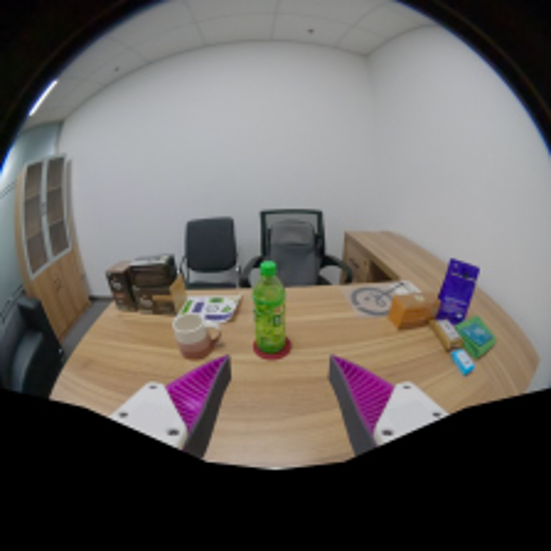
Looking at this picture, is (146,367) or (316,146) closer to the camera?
(146,367)

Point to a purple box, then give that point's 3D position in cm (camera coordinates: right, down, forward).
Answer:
(458,289), at (54.7, 4.4, 46.5)

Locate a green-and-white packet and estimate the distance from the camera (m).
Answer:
(215, 308), 0.623 m

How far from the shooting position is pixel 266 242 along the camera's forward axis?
1368mm

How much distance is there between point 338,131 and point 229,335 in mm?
1781

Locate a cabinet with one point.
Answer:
[50, 242]

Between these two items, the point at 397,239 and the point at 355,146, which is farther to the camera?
the point at 355,146

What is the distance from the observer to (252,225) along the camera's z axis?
176.8 centimetres

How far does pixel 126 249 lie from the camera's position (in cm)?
172.2

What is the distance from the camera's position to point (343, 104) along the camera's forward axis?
1.351 m

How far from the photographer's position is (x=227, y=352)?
46.2cm

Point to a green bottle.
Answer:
[271, 306]

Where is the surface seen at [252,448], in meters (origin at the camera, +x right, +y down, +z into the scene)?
(-0.040, 0.279, 0.254)

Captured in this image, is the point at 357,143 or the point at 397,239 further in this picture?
the point at 357,143

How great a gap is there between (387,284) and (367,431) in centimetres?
78.4

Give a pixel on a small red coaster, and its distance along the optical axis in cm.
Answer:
(274, 355), 45.3 cm

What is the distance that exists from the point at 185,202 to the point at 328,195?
1.210m

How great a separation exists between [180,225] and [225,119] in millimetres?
984

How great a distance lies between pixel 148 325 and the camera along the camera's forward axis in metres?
0.532

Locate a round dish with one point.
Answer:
[375, 301]

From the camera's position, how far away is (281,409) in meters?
0.330

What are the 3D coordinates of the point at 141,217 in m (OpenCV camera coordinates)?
(-1.232, -0.515, 1.623)

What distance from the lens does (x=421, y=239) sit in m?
1.185
